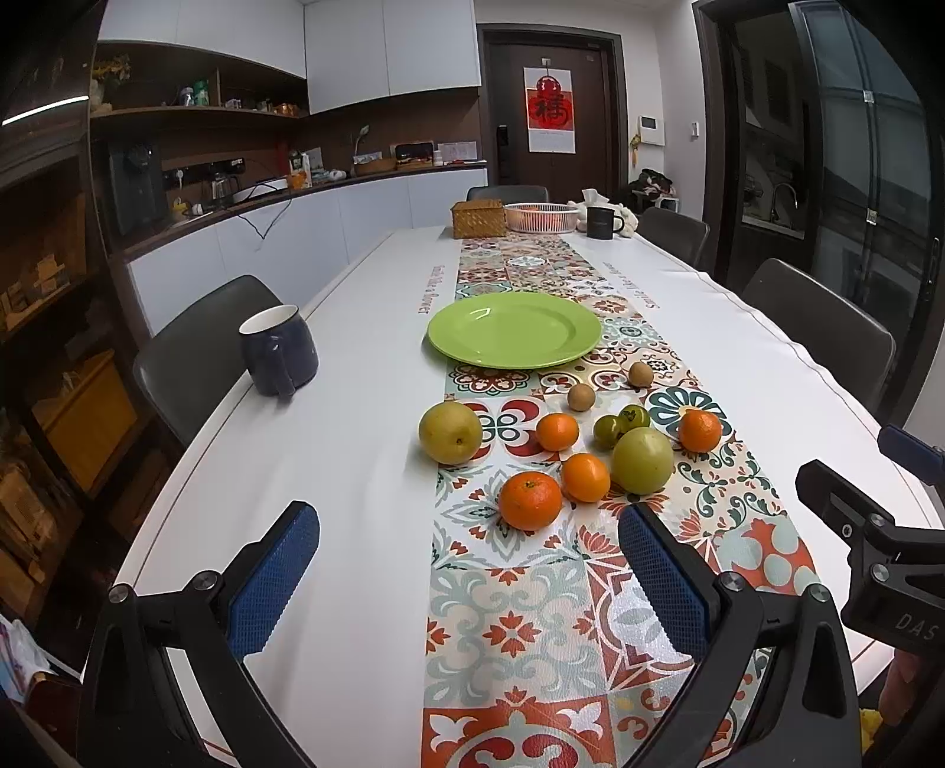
**To stretch a string straight from the camera to one object, which needs the longer string, the black mug at (598, 217) or the dark blue mug at (277, 342)?**
the black mug

**Suppose we store range-from-camera for the black mug at (598, 217) and the large orange at (530, 497). Which gets the minimum of the two ranges, the large orange at (530, 497) or the black mug at (598, 217)?**
the large orange

**Which side of the image centre has room free of the dark blue mug at (277, 342), right or left?**
right

**After a horizontal mirror of the image, is the black mug at (598, 217) found to the left or right of the dark blue mug at (277, 342)?**
left

